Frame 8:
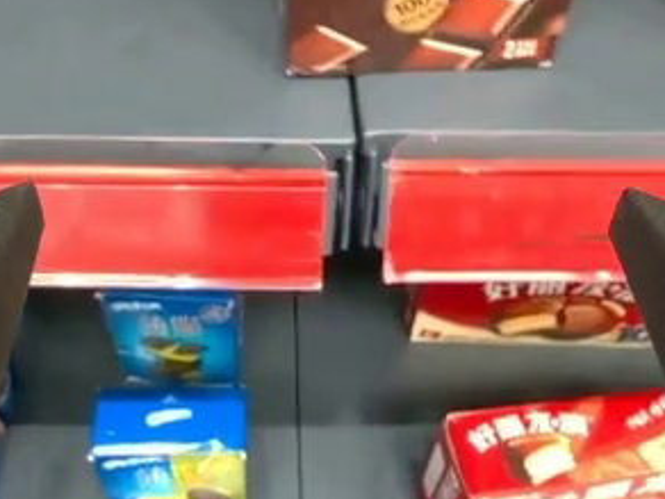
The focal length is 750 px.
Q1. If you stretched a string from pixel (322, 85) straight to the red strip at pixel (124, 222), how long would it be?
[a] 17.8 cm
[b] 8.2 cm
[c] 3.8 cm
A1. b

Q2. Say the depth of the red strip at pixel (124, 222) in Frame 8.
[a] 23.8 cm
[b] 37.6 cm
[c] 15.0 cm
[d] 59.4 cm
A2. a

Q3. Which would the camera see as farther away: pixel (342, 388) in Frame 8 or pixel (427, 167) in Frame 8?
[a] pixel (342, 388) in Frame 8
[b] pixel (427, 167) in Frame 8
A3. a

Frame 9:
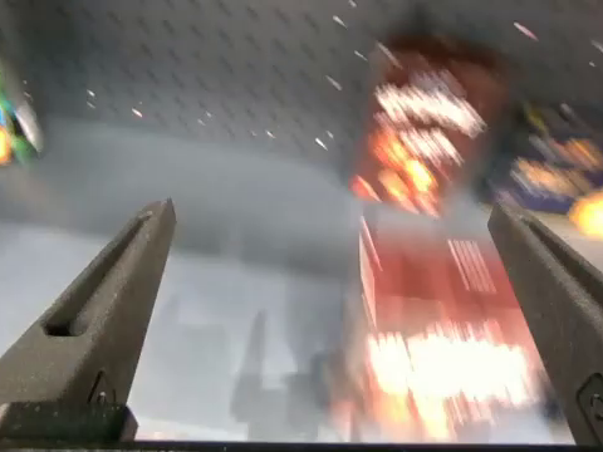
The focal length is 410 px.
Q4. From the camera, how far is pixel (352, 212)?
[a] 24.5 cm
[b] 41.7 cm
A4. b

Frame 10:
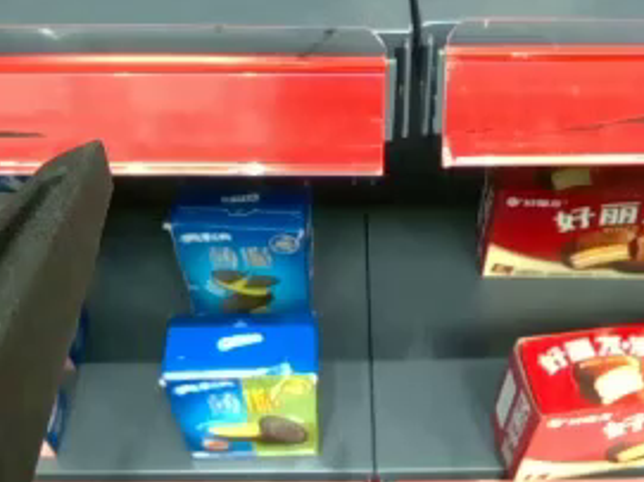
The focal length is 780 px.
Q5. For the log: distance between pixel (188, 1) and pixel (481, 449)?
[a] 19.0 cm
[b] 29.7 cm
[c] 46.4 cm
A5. c

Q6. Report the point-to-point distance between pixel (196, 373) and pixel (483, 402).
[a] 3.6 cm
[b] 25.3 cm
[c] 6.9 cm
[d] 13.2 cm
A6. b

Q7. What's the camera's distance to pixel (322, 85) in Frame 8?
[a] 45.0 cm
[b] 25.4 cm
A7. b

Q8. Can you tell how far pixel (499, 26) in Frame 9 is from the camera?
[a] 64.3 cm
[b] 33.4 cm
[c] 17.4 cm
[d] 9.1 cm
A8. b

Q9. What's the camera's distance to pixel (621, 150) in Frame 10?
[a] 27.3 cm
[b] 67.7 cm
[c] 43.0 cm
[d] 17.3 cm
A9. a

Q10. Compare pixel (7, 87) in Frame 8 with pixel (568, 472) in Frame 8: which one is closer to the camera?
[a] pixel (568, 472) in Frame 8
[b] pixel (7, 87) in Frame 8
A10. b

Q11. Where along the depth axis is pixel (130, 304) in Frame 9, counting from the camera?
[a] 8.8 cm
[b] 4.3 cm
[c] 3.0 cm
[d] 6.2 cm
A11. a

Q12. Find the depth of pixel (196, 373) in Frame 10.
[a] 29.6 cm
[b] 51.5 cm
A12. b

